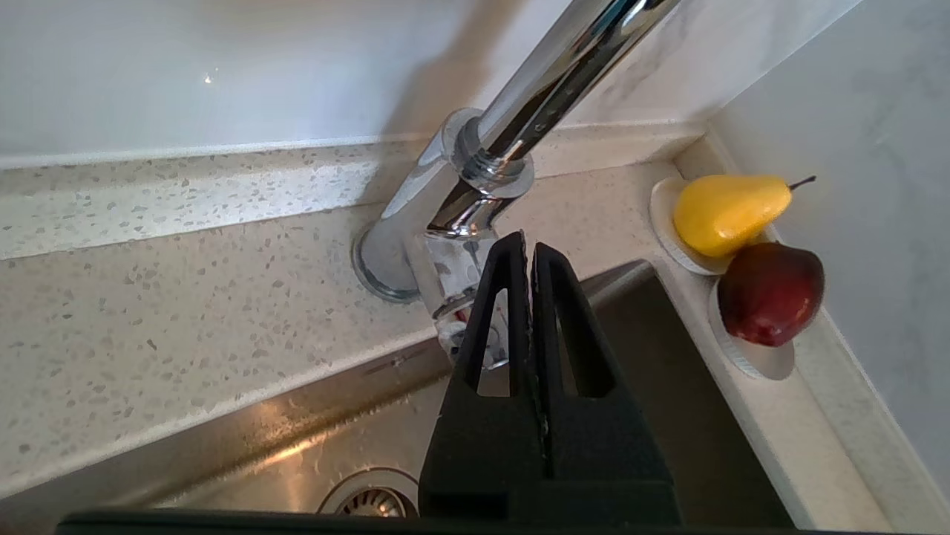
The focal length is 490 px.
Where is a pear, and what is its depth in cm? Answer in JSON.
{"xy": [731, 212], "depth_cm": 42.5}
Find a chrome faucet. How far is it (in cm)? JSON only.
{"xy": [476, 193], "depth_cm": 21.9}
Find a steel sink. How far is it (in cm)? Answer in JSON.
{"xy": [713, 416], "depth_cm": 44.3}
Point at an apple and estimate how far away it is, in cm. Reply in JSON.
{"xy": [772, 294], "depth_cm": 40.2}
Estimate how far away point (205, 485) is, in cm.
37.6
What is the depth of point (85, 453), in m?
0.189
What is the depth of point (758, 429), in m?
0.420
